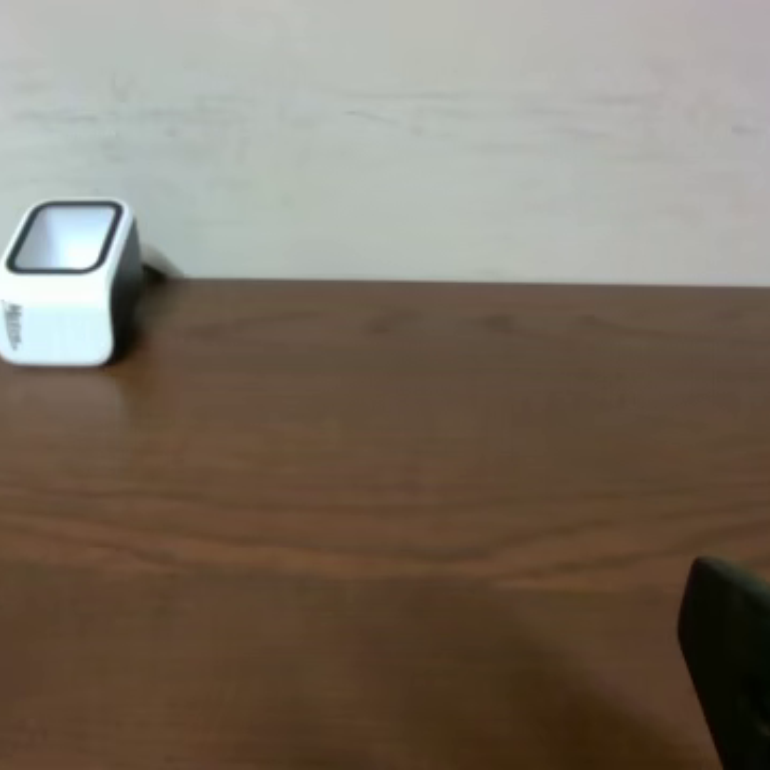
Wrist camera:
The lateral shift required before the jaws line up with the scanner is 16.8 centimetres to the left.
The axial distance from the jaws to the scanner is 37.1 centimetres.
